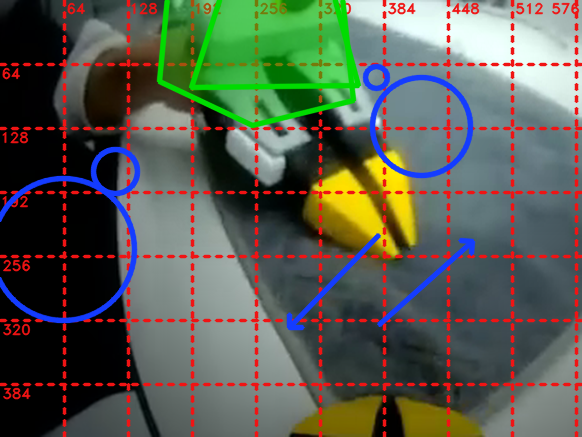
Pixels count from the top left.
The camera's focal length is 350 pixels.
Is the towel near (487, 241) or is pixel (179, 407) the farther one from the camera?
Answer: The towel near (487, 241).
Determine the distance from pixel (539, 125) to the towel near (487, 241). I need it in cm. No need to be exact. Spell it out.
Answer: Eighteen centimetres.
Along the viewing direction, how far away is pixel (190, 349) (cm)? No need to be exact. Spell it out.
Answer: Fourteen centimetres.
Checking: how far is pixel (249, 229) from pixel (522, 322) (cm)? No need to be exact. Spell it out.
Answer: Fourteen centimetres.
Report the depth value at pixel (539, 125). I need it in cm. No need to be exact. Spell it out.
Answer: Twenty-five centimetres.
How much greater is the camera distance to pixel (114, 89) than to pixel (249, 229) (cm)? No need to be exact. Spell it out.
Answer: Seven centimetres.
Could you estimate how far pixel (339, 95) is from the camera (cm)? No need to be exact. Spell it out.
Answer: Nineteen centimetres.
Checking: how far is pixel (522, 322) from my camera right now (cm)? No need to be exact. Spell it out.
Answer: Twelve centimetres.
